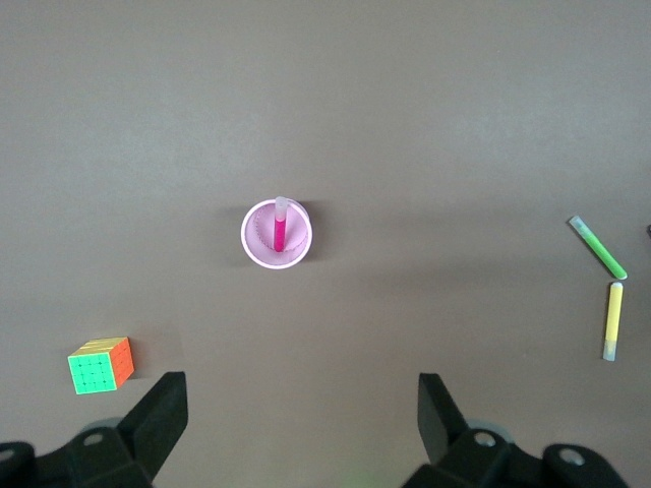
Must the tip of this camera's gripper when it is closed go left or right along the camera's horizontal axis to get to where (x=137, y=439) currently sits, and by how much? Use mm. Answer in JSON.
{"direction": "left", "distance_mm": 46}

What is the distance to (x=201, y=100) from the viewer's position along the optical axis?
56.3 cm

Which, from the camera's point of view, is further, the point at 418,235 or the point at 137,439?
the point at 418,235

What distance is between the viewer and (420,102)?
57.3cm

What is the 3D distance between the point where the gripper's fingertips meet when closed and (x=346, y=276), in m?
0.454

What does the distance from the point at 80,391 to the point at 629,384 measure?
0.883m

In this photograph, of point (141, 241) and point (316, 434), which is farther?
point (316, 434)

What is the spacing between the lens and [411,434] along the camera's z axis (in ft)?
2.199

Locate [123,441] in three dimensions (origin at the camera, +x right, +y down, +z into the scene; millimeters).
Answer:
(-55, 52, 105)

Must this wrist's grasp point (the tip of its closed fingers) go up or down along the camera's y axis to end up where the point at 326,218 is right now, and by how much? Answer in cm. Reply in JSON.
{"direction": "up", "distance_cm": 10.8}

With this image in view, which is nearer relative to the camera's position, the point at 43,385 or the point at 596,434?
the point at 43,385

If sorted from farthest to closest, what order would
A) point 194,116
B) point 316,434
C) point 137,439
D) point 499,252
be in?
point 316,434
point 499,252
point 194,116
point 137,439

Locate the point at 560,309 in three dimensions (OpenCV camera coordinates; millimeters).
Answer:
(380, 100, 640)

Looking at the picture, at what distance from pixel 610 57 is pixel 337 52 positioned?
0.400 m

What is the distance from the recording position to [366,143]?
1.908ft

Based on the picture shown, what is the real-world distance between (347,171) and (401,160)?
0.270 feet

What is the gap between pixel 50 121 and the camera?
0.561 meters

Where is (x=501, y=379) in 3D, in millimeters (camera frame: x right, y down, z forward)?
(291, 221, 657)

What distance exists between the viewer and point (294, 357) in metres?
0.638

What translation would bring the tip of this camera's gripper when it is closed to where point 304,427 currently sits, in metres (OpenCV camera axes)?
(-0.030, 0.240, 0.497)

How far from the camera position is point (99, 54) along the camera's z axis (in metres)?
0.547

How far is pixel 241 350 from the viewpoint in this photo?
633 millimetres

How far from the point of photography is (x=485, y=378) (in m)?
0.656

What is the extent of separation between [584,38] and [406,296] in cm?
45.7

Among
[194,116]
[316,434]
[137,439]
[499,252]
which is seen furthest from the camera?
[316,434]

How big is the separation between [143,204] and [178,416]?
511mm

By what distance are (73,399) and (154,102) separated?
0.492 metres
